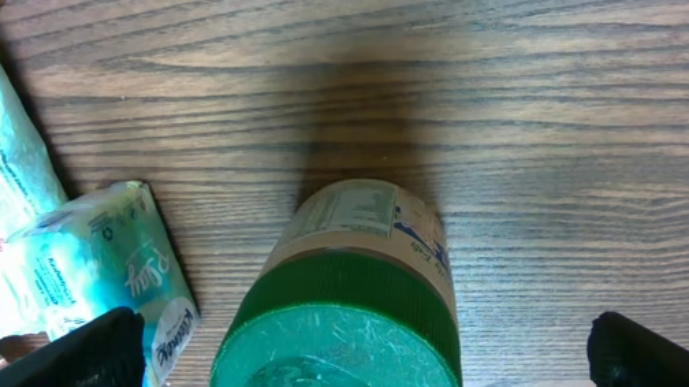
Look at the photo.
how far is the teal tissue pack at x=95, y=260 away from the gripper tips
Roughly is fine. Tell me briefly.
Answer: Around 4 inches to the teal tissue pack at x=95, y=260.
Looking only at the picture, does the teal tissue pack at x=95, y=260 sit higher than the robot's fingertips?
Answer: Yes.
